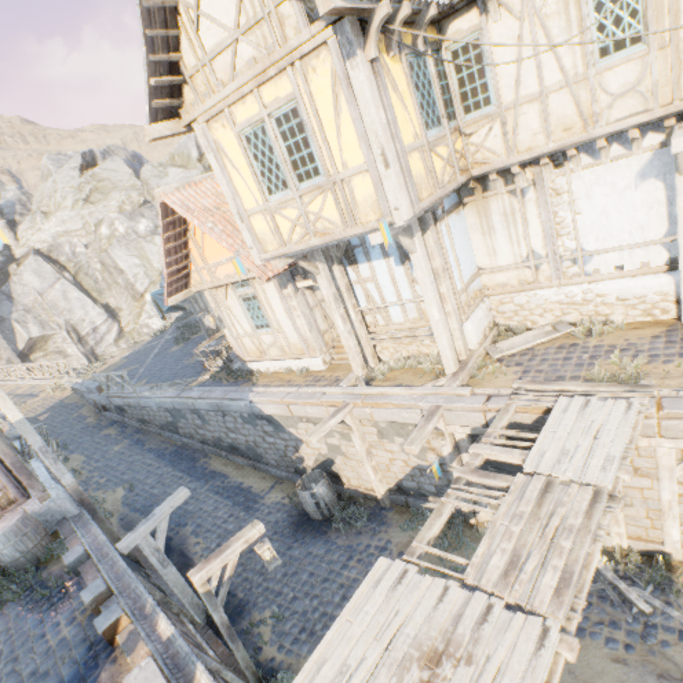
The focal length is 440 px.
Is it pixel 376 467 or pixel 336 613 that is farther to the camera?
pixel 376 467

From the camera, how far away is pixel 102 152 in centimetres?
5262

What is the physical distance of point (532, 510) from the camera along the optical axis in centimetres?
588

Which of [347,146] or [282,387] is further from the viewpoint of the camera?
[282,387]

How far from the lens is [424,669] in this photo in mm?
4490

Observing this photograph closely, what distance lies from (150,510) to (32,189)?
233 feet

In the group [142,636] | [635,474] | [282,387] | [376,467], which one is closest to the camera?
[142,636]

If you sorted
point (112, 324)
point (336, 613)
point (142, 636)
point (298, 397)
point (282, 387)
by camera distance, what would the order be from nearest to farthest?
point (142, 636)
point (336, 613)
point (298, 397)
point (282, 387)
point (112, 324)

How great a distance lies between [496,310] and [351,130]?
6087 millimetres

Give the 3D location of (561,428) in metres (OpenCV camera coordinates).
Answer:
(3.62, 1.46, 7.10)

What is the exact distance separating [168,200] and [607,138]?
10.4 meters

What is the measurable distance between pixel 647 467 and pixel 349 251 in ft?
25.9

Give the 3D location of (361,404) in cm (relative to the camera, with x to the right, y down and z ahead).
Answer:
(50, 158, 1076)

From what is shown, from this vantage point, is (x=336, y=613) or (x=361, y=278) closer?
(x=336, y=613)

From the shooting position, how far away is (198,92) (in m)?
8.91

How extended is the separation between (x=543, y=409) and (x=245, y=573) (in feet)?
29.0

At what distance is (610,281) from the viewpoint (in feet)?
31.9

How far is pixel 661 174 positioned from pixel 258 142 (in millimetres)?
7675

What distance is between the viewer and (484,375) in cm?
981

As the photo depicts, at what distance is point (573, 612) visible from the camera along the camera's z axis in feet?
14.8

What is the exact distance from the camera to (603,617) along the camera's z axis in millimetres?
7442

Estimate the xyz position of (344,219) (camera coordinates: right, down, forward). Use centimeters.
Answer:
(7, -224, 845)

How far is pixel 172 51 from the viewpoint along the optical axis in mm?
8555
